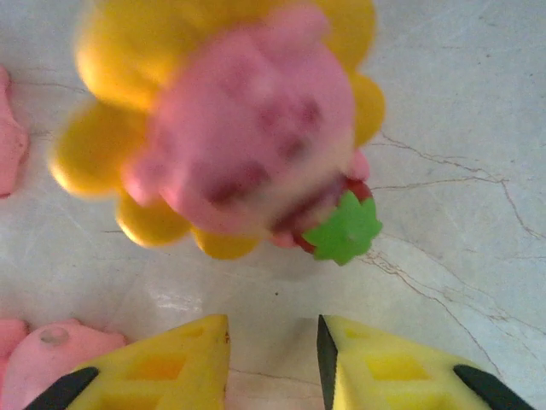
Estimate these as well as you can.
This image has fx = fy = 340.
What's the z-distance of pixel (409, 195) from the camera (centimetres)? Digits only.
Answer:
9.3
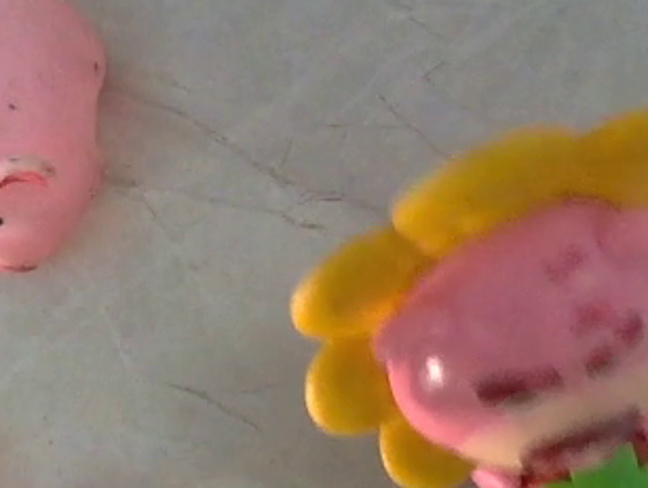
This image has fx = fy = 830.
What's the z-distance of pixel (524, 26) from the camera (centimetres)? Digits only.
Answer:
14.4
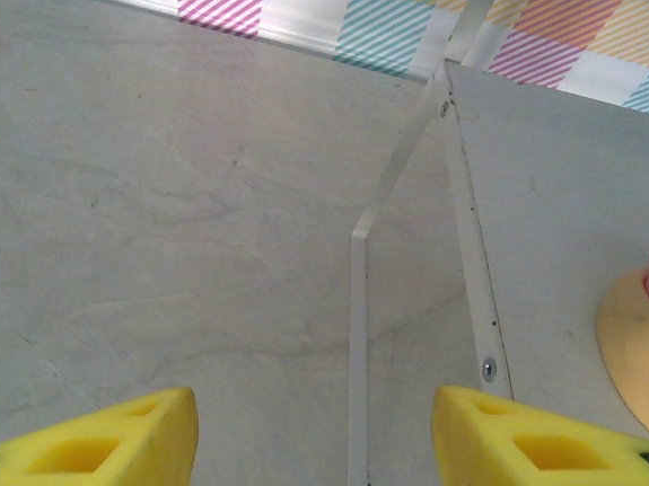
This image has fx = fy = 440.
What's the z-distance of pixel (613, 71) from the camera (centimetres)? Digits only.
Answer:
50.7
